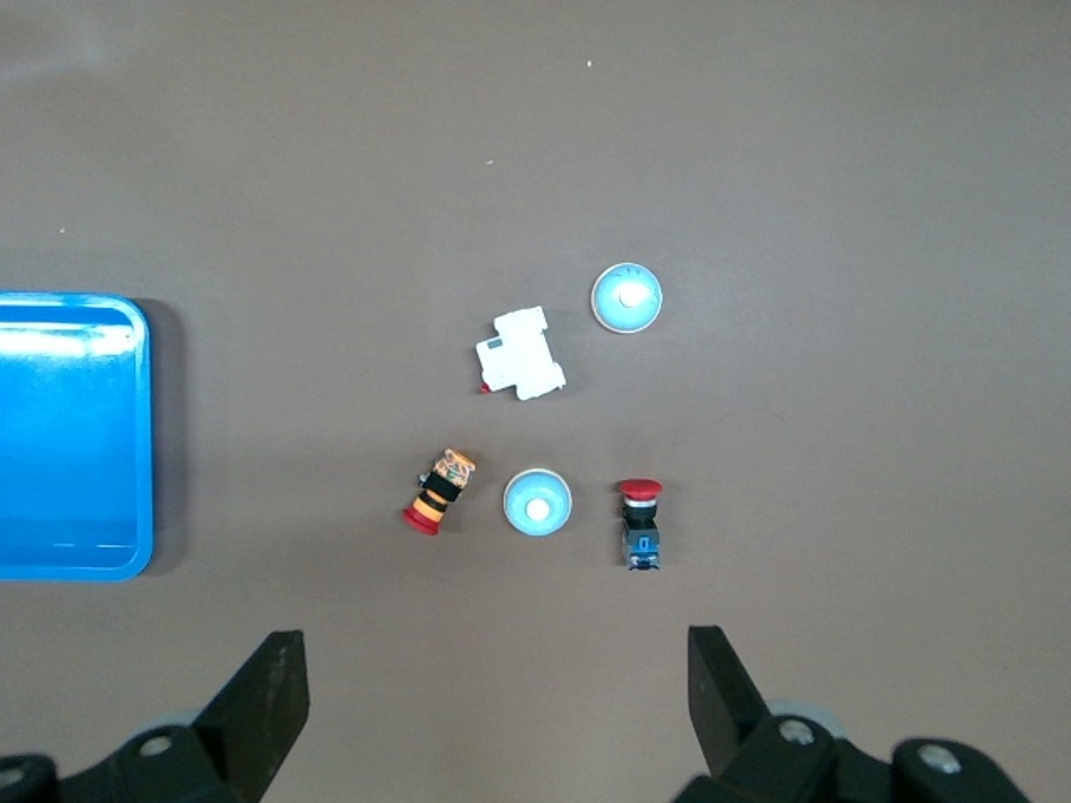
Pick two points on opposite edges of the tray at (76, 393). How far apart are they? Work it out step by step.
Physical size ≈ 26.1 cm
Edges: (76, 295), (76, 579)
Size in the image = 579 - 295 = 284 px
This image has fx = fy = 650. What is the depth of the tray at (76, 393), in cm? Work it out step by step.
Distance from the camera = focal length · physical size / size in the image = 650 · 26.1 / 284 = 59.7 cm
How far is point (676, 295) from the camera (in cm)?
60.5
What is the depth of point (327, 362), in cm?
60.9
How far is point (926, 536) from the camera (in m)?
0.620
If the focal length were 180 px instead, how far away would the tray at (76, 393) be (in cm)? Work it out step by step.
Distance from the camera = focal length · physical size / size in the image = 180 · 26.1 / 284 = 16.5 cm
